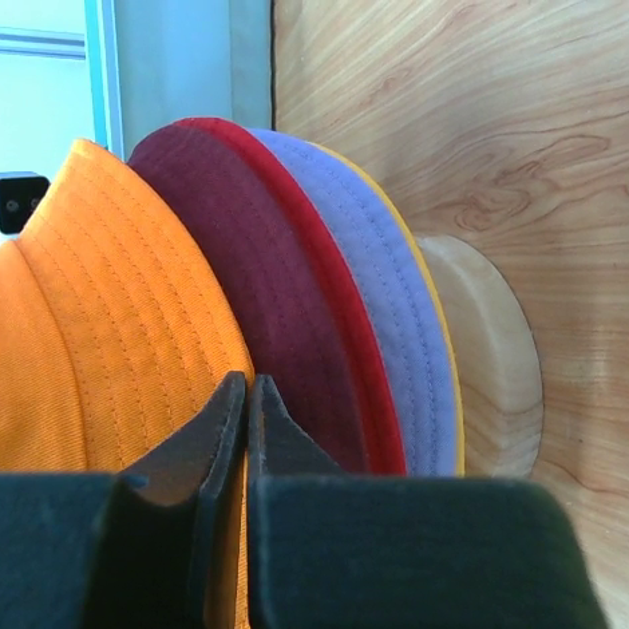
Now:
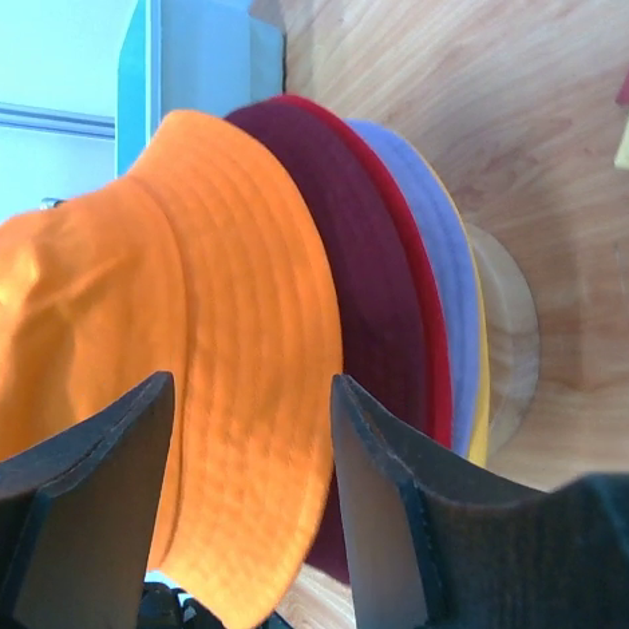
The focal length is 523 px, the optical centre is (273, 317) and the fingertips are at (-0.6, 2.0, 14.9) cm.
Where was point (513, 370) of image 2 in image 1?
[505, 451]
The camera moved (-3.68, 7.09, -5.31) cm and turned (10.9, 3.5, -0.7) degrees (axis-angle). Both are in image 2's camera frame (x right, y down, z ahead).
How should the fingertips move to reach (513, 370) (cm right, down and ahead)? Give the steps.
In image 1: (505, 451)
Lens distortion: small
With the camera's turn undone = (505, 451) rotated by (-10.9, -3.5, 0.7) degrees = (480, 562)
Disparity in y = 562 - 370 = 192 px
Pixels from centre = 562 - 317 = 245 px
Depth = (focal length · move down - pixels from centre · move ahead) / disparity = (523 · 7.09 - 245 · (-5.31)) / 192 = (3708.07 - (-1300.95)) / 192 = 5009.02 / 192 = 26.1 cm
Right of the camera = (x - centre x) · depth / focal length = (513 - 273) · 26.1 / 523 = 12.0 cm
Down from the camera = (y - centre y) · depth / focal length = (370 - 317) · 26.1 / 523 = 2.6 cm
From the fingertips = (right, down, depth) - fingertips = (12.0, 2.6, 26.1) - (-0.6, 2.0, 14.9) = (12.6, 0.6, 11.2) cm
If I closed now, would that point be between the fingertips? no
